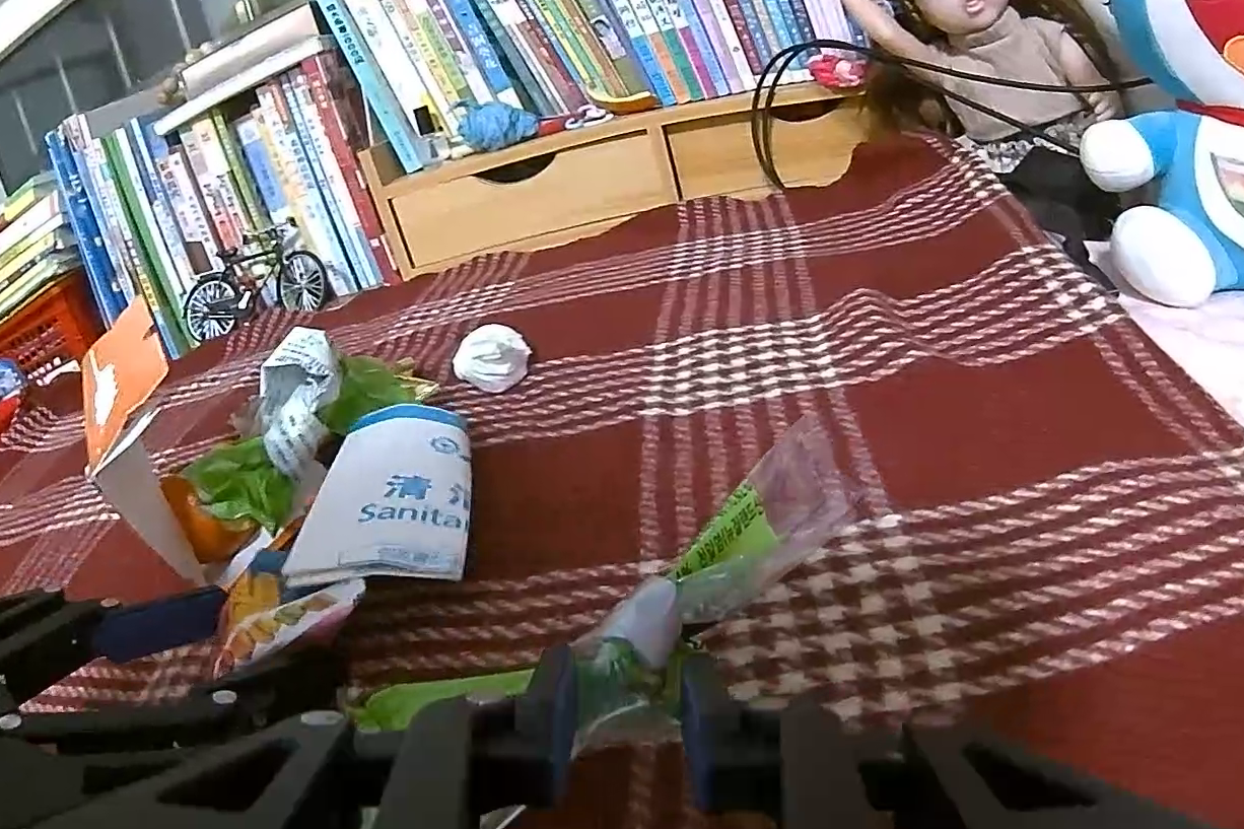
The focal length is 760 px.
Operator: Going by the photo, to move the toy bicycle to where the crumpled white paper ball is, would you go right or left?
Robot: Right.
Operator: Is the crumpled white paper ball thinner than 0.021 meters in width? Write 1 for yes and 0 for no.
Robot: 0
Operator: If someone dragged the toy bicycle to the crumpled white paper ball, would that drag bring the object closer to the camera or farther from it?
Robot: Closer.
